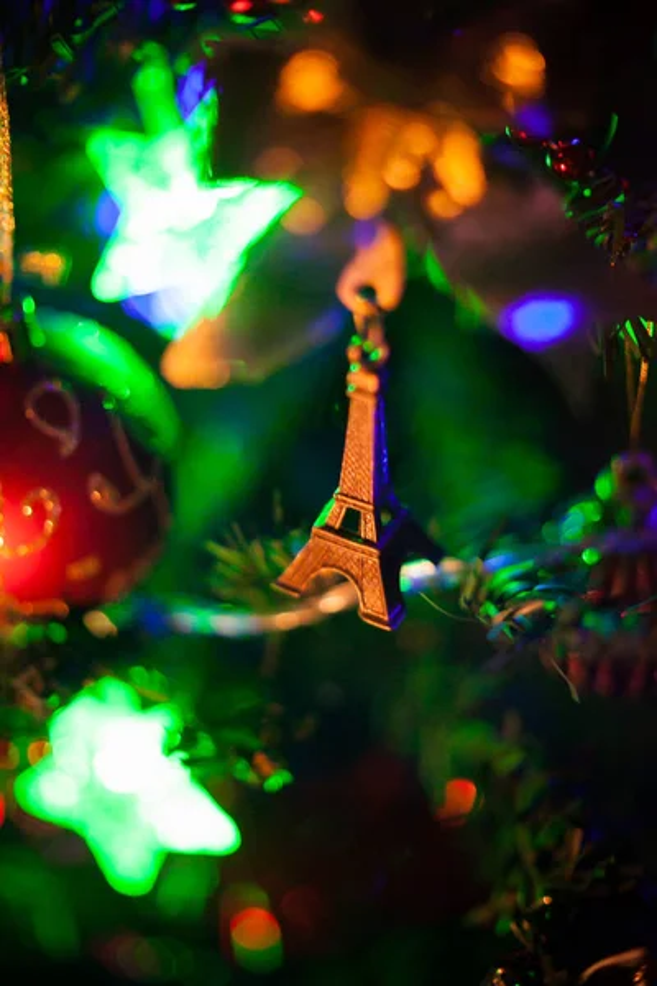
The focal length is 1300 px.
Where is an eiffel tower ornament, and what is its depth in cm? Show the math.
Position in the image: (365, 495)
Edge pixels: (362, 617), (368, 291)
Apparent size = sqrt((368 - 362)^2 + (617 - 291)^2) = 326 px
True size: about 5.7 cm
Depth = focal length * true size / apparent size = 1300 * 5.7 / 326 = 22.7 cm
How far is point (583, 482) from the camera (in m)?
0.229
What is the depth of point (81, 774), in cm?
28.3
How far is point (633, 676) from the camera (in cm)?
23.6
